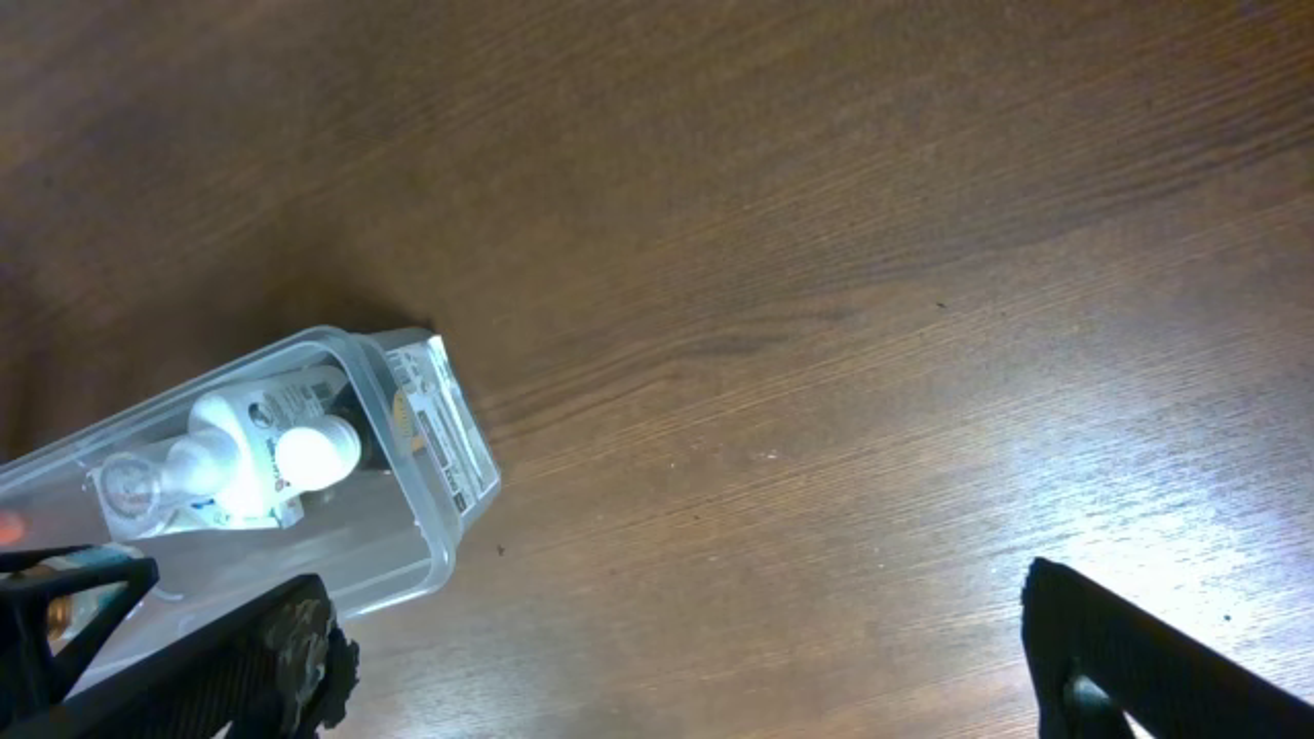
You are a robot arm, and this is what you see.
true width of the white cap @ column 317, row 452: 3.5 cm
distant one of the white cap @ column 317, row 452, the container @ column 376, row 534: the container
